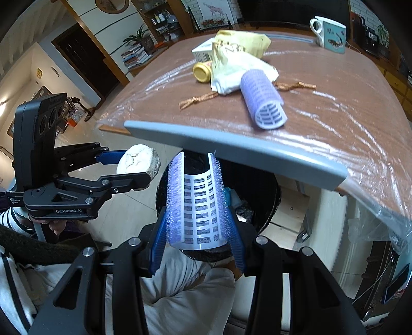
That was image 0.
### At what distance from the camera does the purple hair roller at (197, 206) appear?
10.9 centimetres

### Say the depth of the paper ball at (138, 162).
16.5 centimetres

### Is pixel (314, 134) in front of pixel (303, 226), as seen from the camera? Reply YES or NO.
YES

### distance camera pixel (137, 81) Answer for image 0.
35.8 centimetres

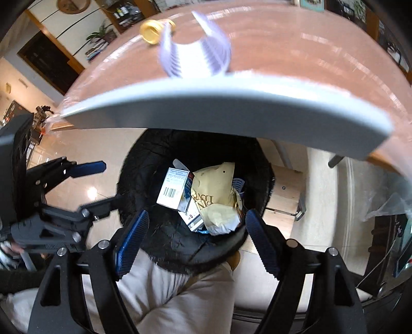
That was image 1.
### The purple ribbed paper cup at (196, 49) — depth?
11.0 centimetres

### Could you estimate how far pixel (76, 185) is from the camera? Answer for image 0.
11.5 centimetres

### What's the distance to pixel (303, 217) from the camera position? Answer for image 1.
67.3 centimetres

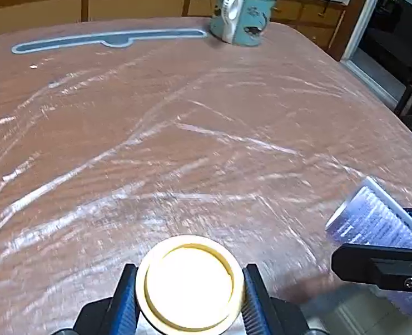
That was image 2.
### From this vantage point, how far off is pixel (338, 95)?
43.9 centimetres

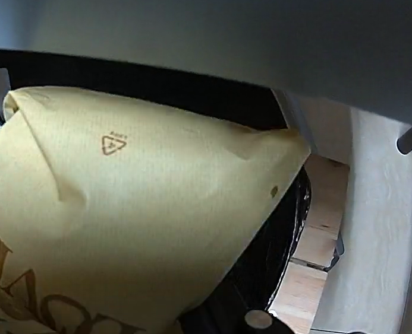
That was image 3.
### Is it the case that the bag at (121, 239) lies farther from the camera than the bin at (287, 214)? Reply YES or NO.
NO

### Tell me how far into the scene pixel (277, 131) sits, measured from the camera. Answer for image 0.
15.0 centimetres

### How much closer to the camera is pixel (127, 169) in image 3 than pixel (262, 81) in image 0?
5.9 centimetres

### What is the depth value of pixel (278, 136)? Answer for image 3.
9.0 centimetres

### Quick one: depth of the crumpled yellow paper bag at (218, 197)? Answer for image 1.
26.5 centimetres

